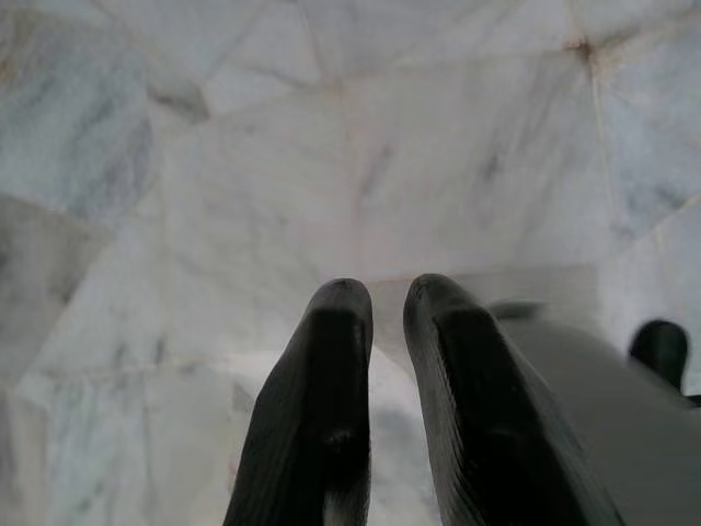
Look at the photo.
> is the camera less than 90 centimetres away from the pale marble floor seen at (x=220, y=164)
Answer yes or no.
yes
> Of the two, the spot at pixel (x=516, y=65) and the spot at pixel (x=67, y=359), which one is farther back?
The spot at pixel (x=67, y=359).
> How far is the spot at pixel (x=360, y=115) from me, looking through this camera?
Its depth is about 69.8 centimetres.
> Tell me how far into the scene the spot at pixel (x=657, y=299) sits, measured from the camera.
62.8 centimetres.
